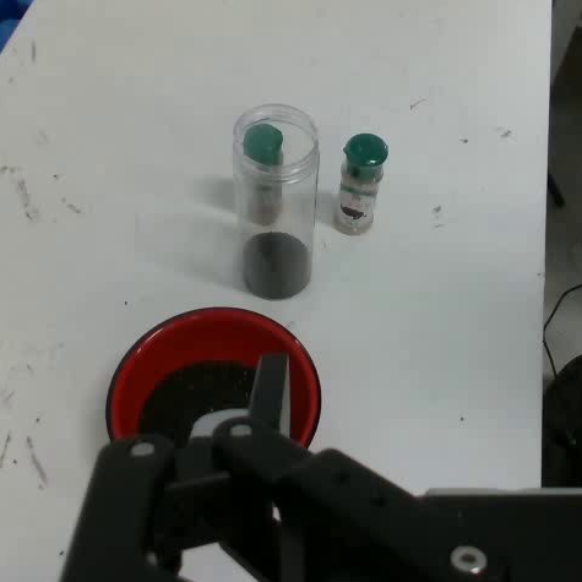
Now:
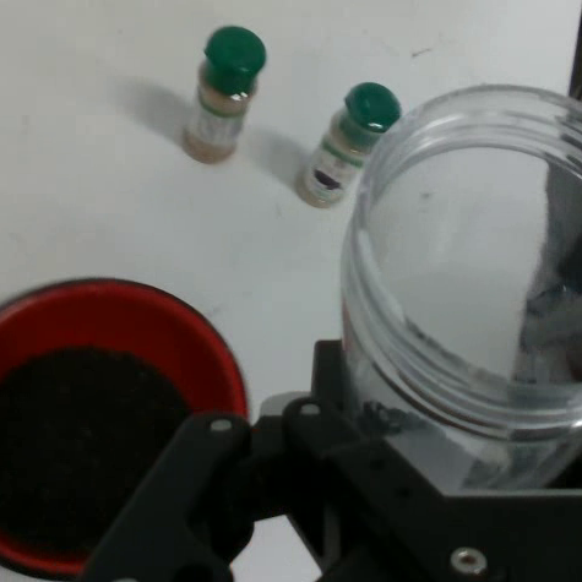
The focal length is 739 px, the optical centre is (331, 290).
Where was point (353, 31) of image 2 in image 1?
[360, 102]
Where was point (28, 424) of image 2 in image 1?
[171, 415]
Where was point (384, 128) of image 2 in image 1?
[377, 162]
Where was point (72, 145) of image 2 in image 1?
[170, 232]
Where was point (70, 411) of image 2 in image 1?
[197, 402]
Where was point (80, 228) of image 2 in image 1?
[185, 287]
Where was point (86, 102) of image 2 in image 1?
[175, 202]
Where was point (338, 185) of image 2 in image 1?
[362, 214]
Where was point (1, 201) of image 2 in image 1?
[130, 280]
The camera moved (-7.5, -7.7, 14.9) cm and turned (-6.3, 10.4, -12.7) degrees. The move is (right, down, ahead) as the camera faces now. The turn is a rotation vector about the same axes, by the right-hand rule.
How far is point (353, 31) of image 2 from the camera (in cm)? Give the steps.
In image 1: (360, 102)
Lens distortion: small
Without the rotation = (360, 102) rotated by (6.3, -10.4, 12.7) degrees = (277, 9)
Disparity in x = 277 - 353 = -76 px
Pixels from centre = 277 - 331 = -54 px
Depth = (focal length · move right - pixels from centre · move ahead) / disparity = (739 · (-7.5) - (-54) · 14.9) / (-76) = (-5542.5 - (-804.6)) / (-76) = -4737.9 / (-76) = 62.3 cm
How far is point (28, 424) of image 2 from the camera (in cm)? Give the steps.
In image 1: (171, 415)
Lens distortion: small
Without the rotation = (171, 415) rotated by (6.3, -10.4, 12.7) degrees = (10, 283)
Disparity in y = 283 - 424 = -141 px
Pixels from centre = 283 - 290 = -7 px
Depth = (focal length · move down - pixels from centre · move ahead) / disparity = (739 · (-7.7) - (-7) · 14.9) / (-141) = (-5690.3 - (-104.3)) / (-141) = -5586 / (-141) = 39.6 cm
